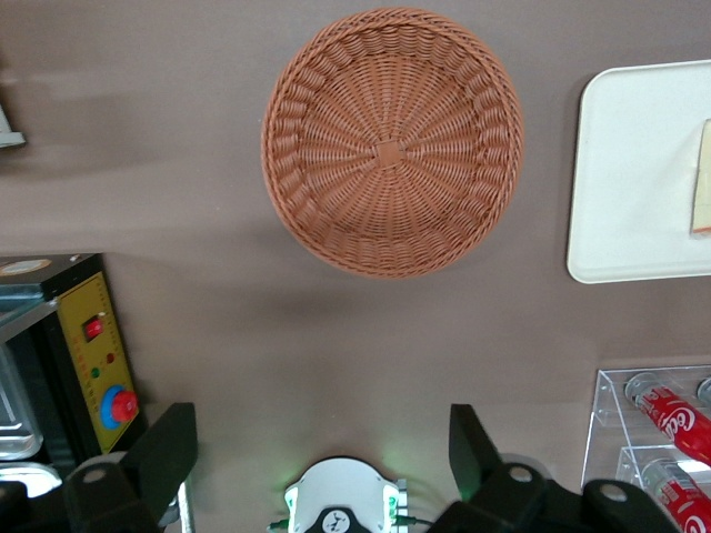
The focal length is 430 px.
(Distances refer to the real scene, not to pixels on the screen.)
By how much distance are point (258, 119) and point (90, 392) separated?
40.4cm

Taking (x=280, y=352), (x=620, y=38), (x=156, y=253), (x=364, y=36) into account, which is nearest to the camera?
(x=364, y=36)

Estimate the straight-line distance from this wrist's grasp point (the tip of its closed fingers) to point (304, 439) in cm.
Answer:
57.4

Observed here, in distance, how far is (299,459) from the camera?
2.310 feet

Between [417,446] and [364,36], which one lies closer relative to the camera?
[364,36]

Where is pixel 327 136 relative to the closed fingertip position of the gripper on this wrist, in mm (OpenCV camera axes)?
(-26, -216, 353)

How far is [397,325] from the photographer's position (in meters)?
0.618

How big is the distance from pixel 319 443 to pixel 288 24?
59.5 cm

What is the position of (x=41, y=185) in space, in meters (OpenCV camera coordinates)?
(-0.411, -0.112, 0.555)

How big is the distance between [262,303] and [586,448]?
55.9cm

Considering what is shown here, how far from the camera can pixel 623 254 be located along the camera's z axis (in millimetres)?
576

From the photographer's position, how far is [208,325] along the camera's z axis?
62.2cm

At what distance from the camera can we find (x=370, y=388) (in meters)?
0.655

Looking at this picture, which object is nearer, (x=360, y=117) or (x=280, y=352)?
(x=360, y=117)

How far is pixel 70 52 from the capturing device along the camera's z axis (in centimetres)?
50.2

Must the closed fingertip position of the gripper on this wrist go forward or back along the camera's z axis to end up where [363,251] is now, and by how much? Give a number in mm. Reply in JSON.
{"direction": "forward", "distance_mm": 382}

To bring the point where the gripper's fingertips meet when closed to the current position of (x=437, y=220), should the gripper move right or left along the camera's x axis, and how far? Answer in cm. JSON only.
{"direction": "right", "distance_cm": 11.2}

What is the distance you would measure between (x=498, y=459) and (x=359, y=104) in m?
0.463

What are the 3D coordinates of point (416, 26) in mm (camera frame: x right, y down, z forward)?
(59, -252, 437)

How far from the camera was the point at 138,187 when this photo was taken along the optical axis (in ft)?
1.819

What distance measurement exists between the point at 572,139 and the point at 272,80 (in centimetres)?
37.1

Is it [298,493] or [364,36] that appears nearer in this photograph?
[364,36]

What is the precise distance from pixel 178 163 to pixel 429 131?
0.316 m

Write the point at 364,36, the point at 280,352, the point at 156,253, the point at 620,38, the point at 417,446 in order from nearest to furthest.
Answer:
the point at 364,36 < the point at 620,38 < the point at 156,253 < the point at 280,352 < the point at 417,446

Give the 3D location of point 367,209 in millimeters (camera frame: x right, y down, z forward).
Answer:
(11, -80, 546)

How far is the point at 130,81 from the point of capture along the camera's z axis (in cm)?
51.1

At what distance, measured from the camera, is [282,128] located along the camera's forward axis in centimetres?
48.7
